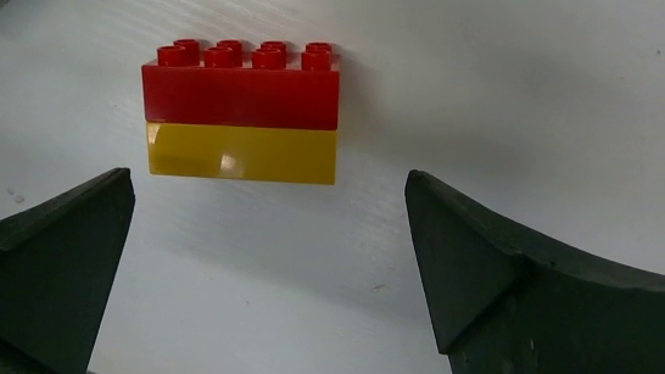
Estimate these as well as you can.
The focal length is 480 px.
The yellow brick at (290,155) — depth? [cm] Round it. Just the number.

16

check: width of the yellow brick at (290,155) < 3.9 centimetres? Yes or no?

yes

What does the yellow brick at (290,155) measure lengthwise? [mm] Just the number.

62

